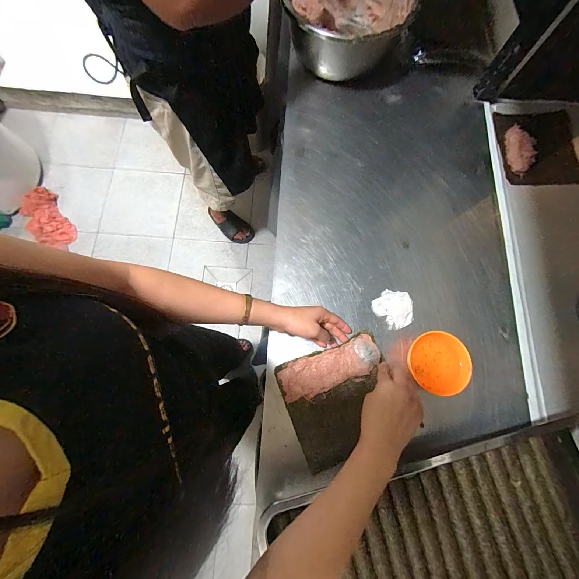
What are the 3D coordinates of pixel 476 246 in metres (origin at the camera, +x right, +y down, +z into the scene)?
(0.388, -0.088, 0.553)

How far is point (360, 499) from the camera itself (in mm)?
304

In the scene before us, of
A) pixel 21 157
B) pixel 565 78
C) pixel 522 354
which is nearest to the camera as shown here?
pixel 522 354

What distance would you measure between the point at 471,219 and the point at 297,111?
1.512ft

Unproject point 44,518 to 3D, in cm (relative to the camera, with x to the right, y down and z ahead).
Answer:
(-11.8, 11.0, 12.8)

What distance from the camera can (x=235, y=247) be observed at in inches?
56.09

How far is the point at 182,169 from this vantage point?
4.939ft

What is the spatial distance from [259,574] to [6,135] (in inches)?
81.72

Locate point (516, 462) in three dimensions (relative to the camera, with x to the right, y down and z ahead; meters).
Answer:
(0.368, 0.281, 0.432)

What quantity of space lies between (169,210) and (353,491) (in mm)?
1533

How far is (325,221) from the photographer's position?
1.833 ft

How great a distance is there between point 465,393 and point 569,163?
1.874 feet

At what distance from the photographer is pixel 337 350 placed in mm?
489

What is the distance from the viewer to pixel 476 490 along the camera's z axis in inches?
16.79

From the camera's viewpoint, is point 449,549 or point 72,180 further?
point 72,180

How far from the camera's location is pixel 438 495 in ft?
1.39

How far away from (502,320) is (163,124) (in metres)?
0.96

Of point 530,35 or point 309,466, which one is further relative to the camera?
point 530,35

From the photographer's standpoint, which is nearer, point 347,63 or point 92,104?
point 347,63

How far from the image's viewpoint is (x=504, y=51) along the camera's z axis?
0.59m

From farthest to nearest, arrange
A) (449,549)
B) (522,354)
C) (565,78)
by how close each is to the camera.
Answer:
1. (565,78)
2. (522,354)
3. (449,549)

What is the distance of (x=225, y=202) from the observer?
3.414ft

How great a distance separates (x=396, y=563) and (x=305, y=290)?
448mm
